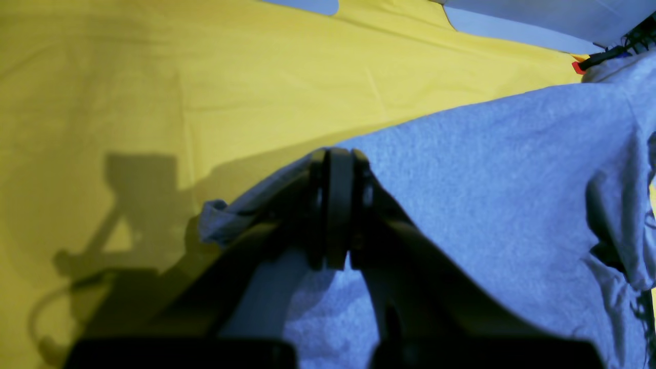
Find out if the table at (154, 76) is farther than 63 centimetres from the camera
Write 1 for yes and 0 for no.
0

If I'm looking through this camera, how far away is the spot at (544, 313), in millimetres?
about 255 millimetres

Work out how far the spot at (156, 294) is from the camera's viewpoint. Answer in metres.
about 0.200 metres

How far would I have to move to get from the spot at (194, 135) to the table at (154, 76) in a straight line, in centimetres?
about 7.0 centimetres

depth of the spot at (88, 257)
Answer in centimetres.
about 19.6 centimetres

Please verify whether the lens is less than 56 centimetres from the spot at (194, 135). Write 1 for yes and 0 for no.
1

